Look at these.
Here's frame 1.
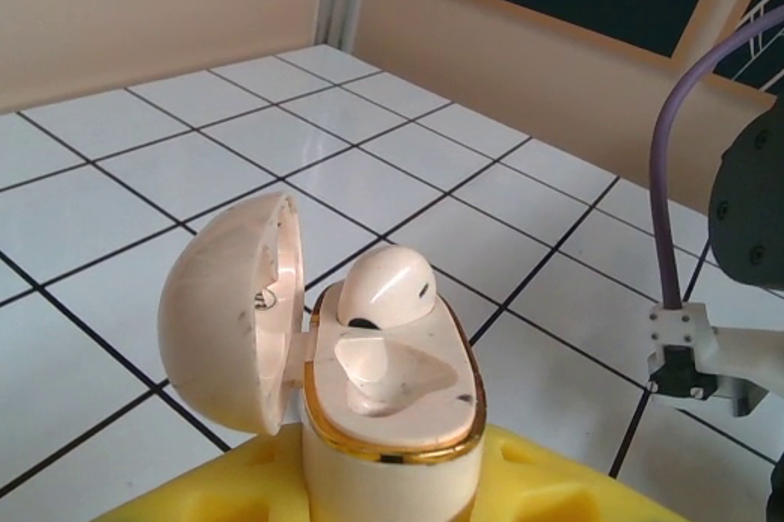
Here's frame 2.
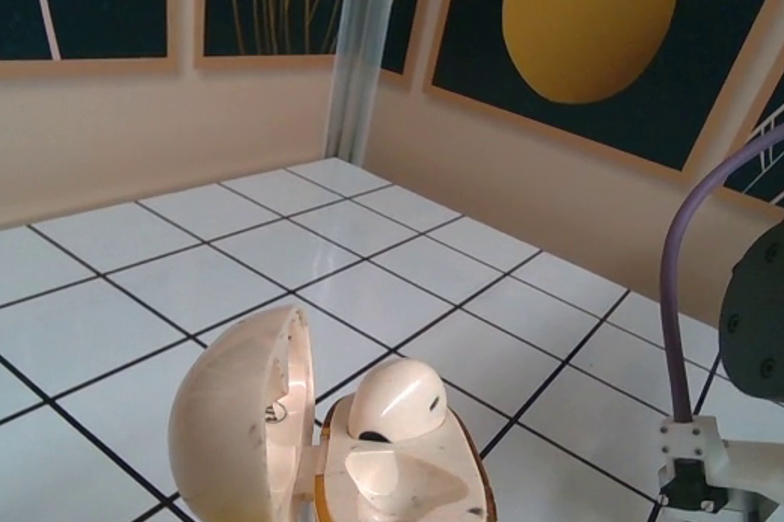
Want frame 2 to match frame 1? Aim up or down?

down

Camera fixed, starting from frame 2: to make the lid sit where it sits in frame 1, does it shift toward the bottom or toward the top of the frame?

toward the top

